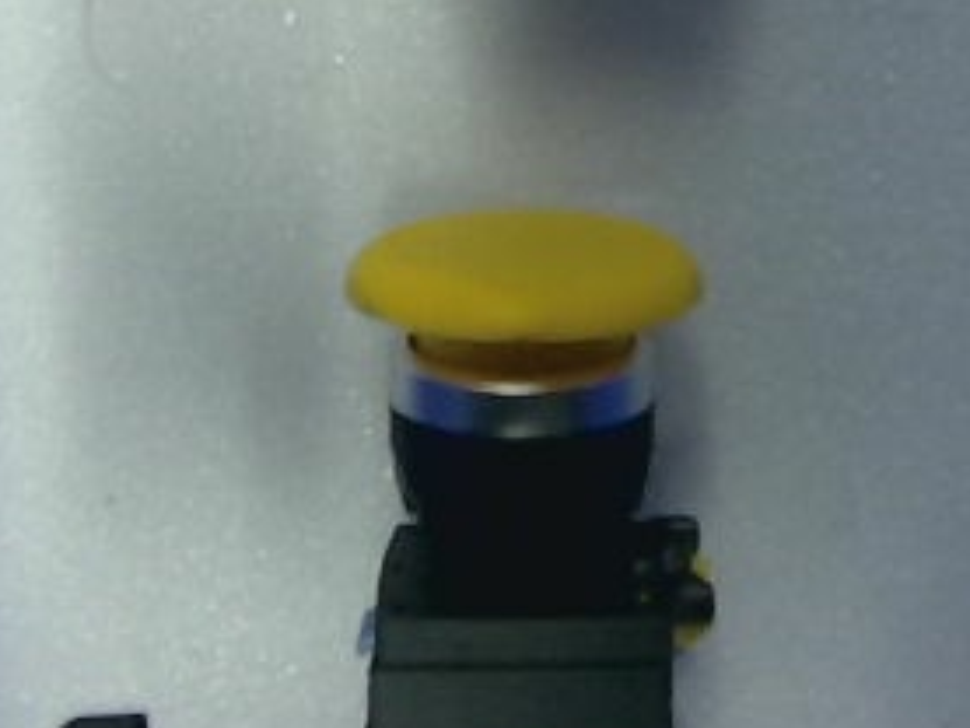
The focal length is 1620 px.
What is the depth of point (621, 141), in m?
0.208
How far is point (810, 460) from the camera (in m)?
0.213
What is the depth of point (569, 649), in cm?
17.8
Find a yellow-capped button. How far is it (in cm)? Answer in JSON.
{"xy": [495, 278], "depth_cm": 18.0}
